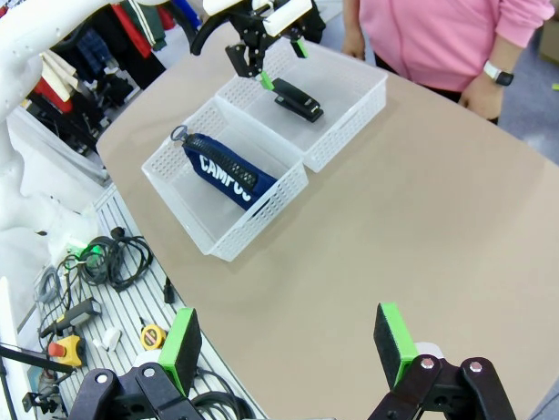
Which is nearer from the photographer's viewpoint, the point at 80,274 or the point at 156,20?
the point at 80,274

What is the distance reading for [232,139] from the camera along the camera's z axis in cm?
68.3

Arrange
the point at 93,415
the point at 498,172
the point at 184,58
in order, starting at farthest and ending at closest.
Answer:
1. the point at 184,58
2. the point at 498,172
3. the point at 93,415

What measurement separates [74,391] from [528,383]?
100.8 centimetres

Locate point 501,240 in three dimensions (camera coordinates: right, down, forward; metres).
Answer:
(0.319, 0.041, 0.402)

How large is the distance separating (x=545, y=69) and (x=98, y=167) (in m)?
3.22

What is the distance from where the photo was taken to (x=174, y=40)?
9.759 feet

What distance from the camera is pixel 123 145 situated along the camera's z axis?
2.790 ft

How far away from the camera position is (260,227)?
1.789 ft

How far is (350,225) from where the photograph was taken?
0.50 meters

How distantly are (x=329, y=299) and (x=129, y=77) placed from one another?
10.453 ft

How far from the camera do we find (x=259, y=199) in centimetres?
49.1

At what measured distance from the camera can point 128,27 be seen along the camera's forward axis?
4.888 feet

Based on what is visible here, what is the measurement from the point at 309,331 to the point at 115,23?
181.7cm

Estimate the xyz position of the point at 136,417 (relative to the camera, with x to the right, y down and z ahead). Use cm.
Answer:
(-5.0, 7.1, 9.1)

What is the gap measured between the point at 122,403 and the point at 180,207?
0.54 metres

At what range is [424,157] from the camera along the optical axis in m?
0.51

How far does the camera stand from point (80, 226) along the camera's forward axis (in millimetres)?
869

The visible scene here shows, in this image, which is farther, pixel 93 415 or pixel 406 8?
pixel 406 8

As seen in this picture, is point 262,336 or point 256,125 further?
point 256,125

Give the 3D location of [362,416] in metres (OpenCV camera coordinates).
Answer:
(0.110, 0.272, 0.369)

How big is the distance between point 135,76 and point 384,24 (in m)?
1.69

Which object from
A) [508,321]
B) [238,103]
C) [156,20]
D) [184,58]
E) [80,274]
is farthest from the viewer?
[156,20]
